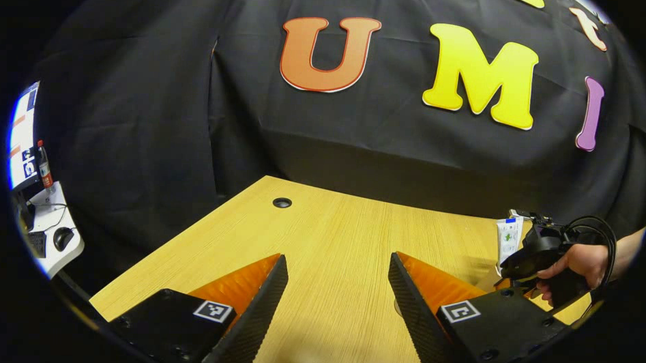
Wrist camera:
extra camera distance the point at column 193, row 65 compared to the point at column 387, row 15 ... 112 millimetres.
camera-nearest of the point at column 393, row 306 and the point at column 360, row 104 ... The point at column 393, row 306.
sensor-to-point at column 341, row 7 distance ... 451 millimetres.
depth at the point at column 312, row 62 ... 541 millimetres.
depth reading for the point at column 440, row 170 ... 549 millimetres.
